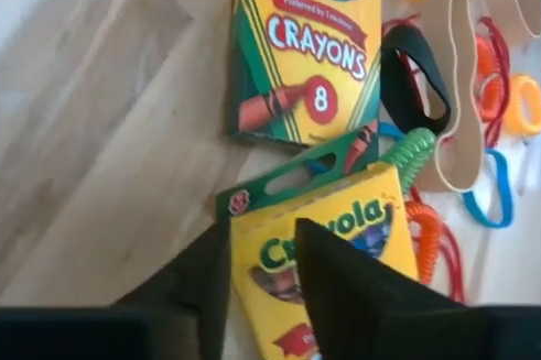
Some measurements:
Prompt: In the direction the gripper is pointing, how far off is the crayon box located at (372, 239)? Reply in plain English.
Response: Ignoring sideways offset, the crayon box located at (372, 239) is ahead of the fingertips along the gripper's pointing direction by 1.8 centimeters.

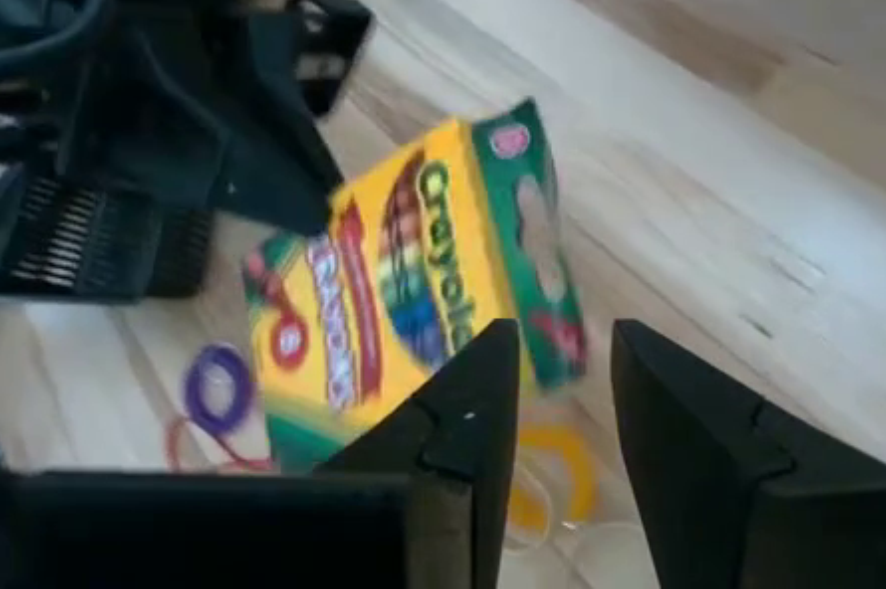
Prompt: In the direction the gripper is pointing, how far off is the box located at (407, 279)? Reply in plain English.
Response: Ignoring sideways offset, the box located at (407, 279) is ahead of the fingertips along the gripper's pointing direction by 4.9 centimeters.

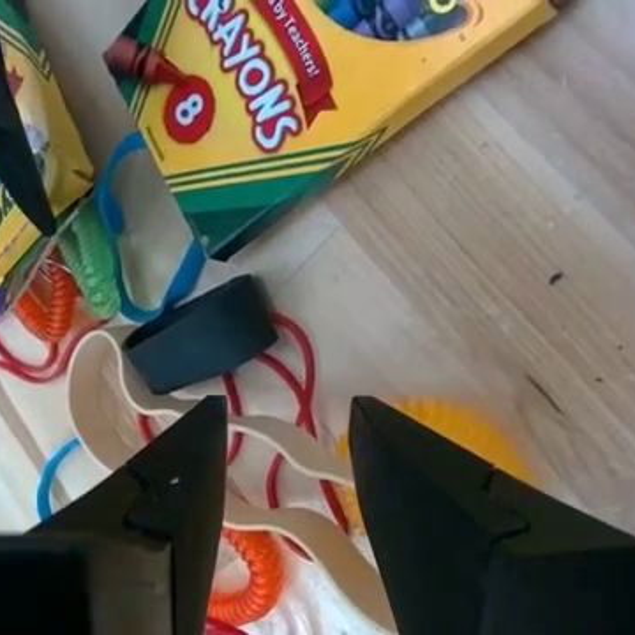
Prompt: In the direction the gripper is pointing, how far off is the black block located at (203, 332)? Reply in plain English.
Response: Ignoring sideways offset, the black block located at (203, 332) is ahead of the fingertips along the gripper's pointing direction by 5.0 centimeters.

